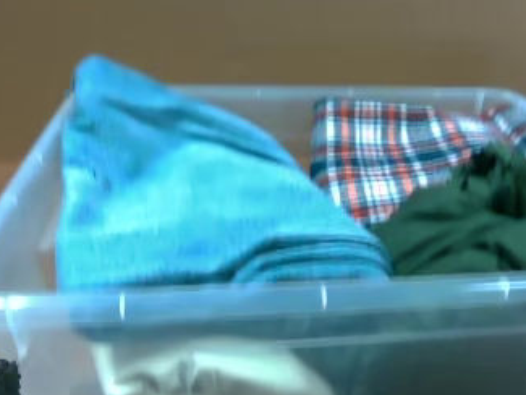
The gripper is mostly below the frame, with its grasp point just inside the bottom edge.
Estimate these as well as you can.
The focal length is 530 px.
Q1. How far is the green cloth @ <509, 217> in front of your fingers, counting only the gripper's forward direction (m)?
A1. 0.194 metres

Q2. Should the hand be moved left or right to match up with the blue cloth @ <196, 208>?
A2. left

Q3. Quick one: lateral offset from the jaws to the container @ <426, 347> (m)?
A3. 0.069 metres to the right

Q4. How far must I translate sideways so my jaws align with the green cloth @ <509, 217> (m)?
A4. 0.131 metres to the right

Q5. left or right to line up w/ the plaid cloth @ <390, 148>?
A5. right

